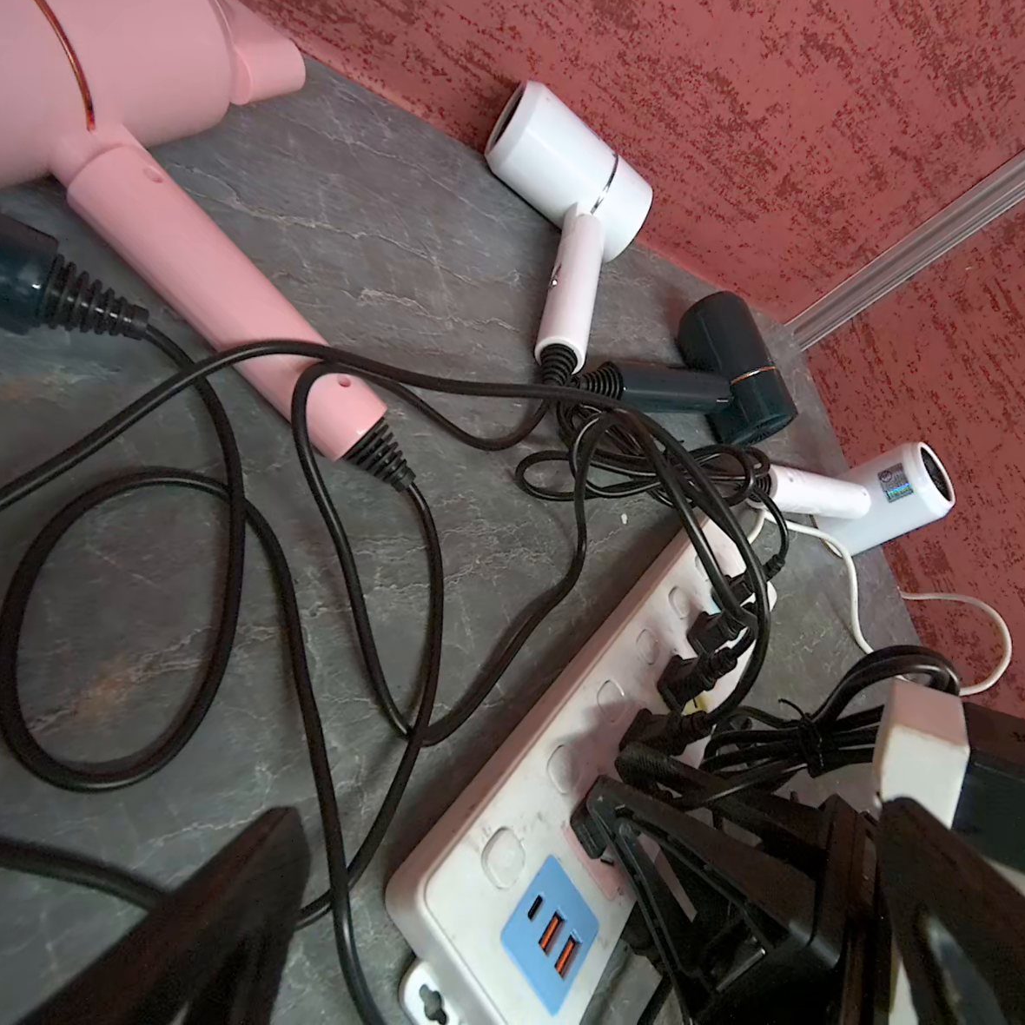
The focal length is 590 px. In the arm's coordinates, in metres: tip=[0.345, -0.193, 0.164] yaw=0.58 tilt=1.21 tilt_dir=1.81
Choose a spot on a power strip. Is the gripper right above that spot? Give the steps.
Power strip: pixel (506, 910)
Where the gripper would land: (279, 888)
Gap right in the picture ≈ 0.069 m
Gap up in the picture ≈ -0.004 m
Picture right, in the arm's axes = (cos(yaw), sin(yaw)) = (cos(0.58), sin(0.58)) = (0.836, 0.548)
Picture up, in the arm's axes = (-sin(yaw), cos(yaw)) = (-0.548, 0.836)
Move = gap right · picture right + gap up · picture up = 0.069 · (0.836, 0.548) + (-0.004) · (-0.548, 0.836) = (0.060, 0.034) m
New position = tip + move = (0.345, -0.193) + (0.060, 0.034) = (0.405, -0.159) m
Length of the move = √(0.060² + 0.034²) = 0.069 m
Lined up (within 0.02 m)? 0.069 ≥ 0.02, so no
